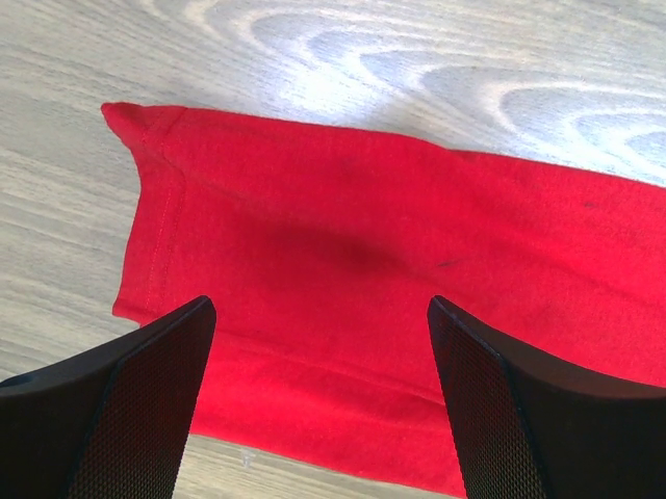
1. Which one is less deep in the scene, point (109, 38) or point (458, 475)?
Point (109, 38).
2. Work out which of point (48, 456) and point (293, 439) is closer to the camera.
Point (48, 456).
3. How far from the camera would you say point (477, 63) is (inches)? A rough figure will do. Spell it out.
Seven inches.
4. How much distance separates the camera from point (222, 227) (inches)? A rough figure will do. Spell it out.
Eight inches.
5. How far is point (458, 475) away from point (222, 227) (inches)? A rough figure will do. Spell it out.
Seven inches.
